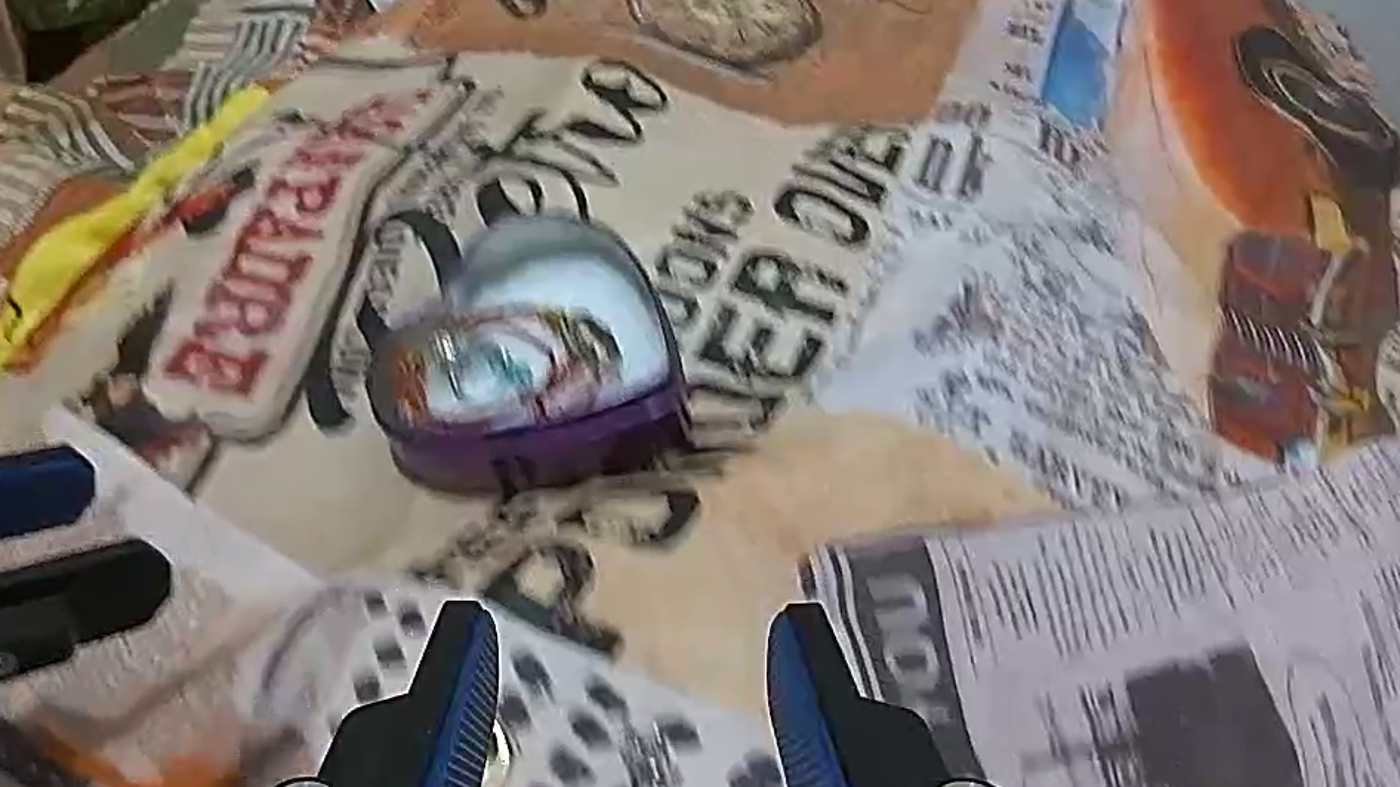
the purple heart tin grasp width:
10 centimetres
